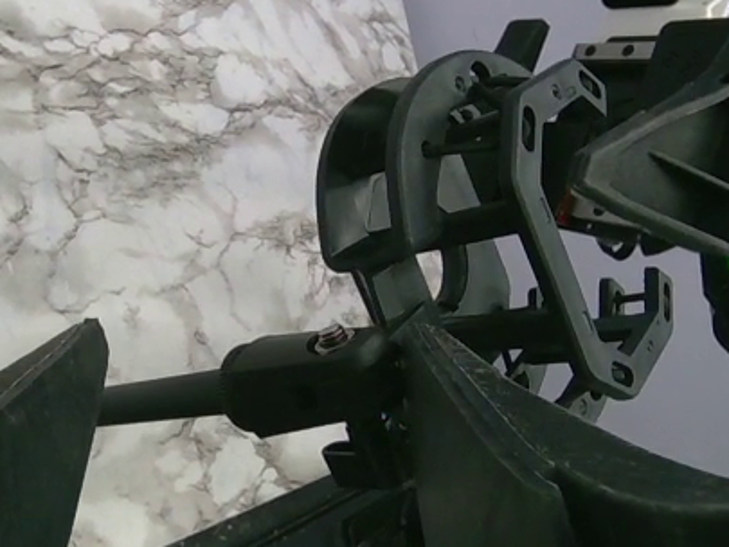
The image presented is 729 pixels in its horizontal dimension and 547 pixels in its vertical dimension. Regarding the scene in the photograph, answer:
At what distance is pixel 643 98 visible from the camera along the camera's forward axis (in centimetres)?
32.9

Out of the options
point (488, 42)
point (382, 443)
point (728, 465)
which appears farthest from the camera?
point (488, 42)

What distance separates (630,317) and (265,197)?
0.42 meters

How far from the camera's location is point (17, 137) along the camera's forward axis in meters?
0.38

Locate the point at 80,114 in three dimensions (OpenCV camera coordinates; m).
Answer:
(-0.180, -0.101, 0.427)

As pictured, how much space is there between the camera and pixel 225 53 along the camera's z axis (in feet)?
1.88

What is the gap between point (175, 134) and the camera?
1.644 ft

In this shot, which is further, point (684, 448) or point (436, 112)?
point (684, 448)

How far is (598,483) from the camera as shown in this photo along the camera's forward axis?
6.8 centimetres

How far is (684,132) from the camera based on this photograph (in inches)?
10.97

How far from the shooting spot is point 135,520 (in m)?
0.41

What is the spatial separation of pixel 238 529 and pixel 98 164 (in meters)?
0.26

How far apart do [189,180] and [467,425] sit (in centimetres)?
44.1

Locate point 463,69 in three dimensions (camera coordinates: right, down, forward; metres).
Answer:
(0.024, -0.051, 0.178)

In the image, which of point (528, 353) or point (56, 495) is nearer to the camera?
point (56, 495)

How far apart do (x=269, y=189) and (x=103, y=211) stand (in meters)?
0.18

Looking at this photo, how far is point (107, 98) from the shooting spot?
450 millimetres

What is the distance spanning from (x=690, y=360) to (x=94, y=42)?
70.1 centimetres

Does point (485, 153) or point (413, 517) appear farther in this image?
point (413, 517)

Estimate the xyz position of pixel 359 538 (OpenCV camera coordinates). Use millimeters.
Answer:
(-6, 217, 584)

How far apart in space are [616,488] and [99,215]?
1.351 ft

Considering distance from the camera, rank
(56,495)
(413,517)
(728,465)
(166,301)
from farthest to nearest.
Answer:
1. (728,465)
2. (413,517)
3. (166,301)
4. (56,495)

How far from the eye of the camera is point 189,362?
469 millimetres
